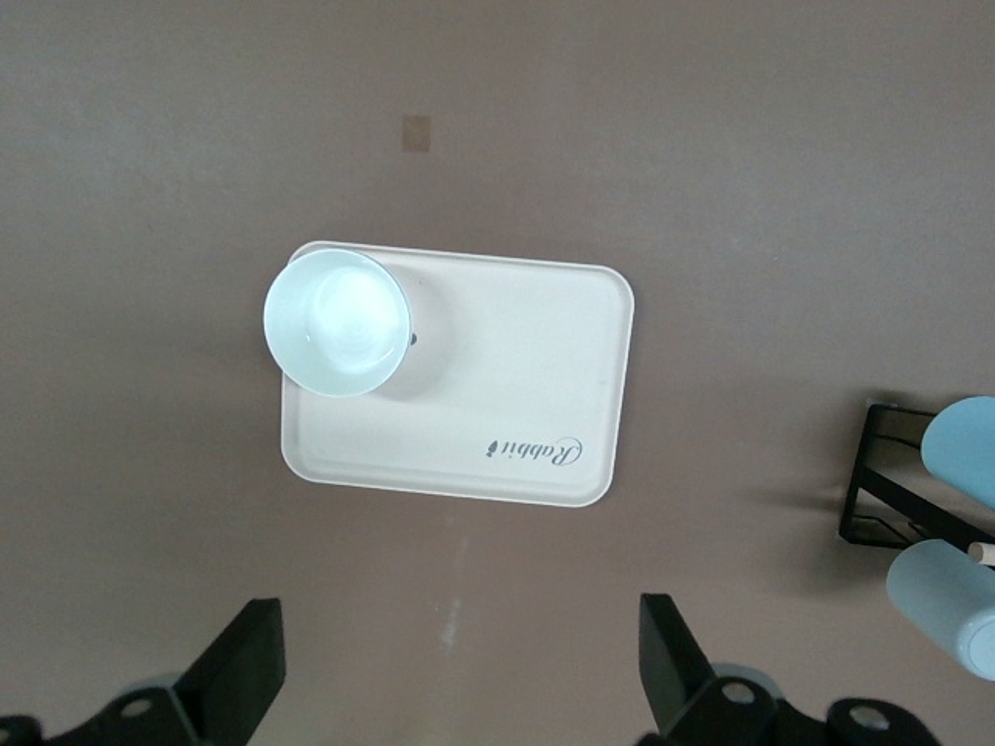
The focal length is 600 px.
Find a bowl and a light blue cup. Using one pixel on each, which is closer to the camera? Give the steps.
Bowl: pixel (338, 322), depth: about 52.7 cm
Light blue cup: pixel (964, 442), depth: about 43.3 cm
Depths: 43.3 < 52.7
Closer to the camera: light blue cup
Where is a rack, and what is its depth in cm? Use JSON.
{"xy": [885, 484], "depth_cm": 50.7}
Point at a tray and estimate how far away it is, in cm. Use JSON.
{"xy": [513, 373], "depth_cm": 54.5}
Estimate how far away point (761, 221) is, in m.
0.515
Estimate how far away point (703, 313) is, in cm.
53.1
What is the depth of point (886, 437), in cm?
53.8
